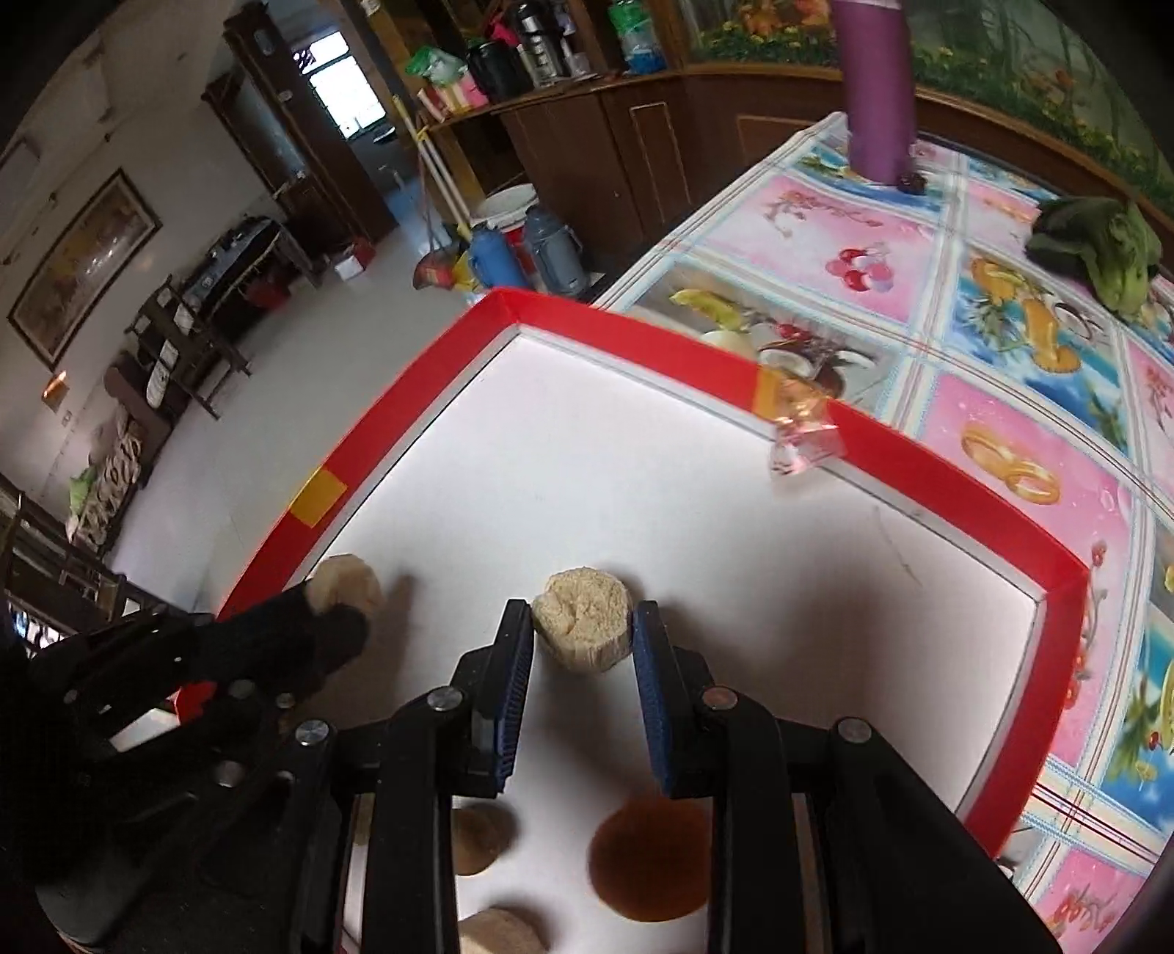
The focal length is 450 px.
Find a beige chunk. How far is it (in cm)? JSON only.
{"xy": [580, 614], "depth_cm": 11.7}
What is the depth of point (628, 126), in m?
0.914
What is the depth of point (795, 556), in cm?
12.5
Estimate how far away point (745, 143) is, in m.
0.862
